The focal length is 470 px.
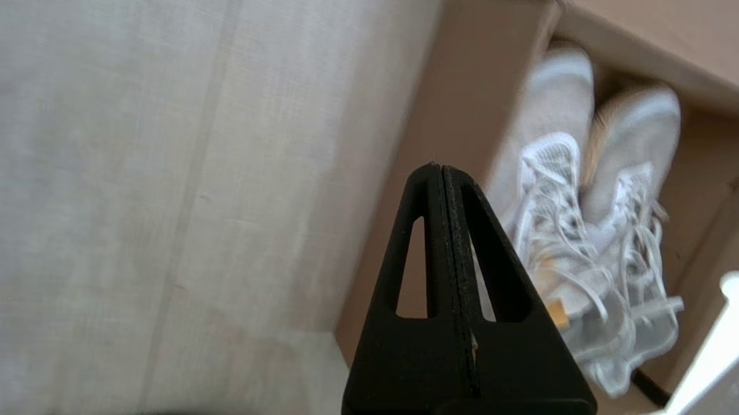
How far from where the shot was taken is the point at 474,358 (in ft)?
0.252

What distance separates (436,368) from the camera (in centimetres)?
7.5

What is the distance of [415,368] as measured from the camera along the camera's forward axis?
7.6cm

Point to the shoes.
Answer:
[591,219]

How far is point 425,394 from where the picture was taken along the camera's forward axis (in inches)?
2.81

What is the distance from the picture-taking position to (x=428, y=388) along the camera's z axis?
72 millimetres

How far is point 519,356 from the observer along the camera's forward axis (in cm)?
7.7
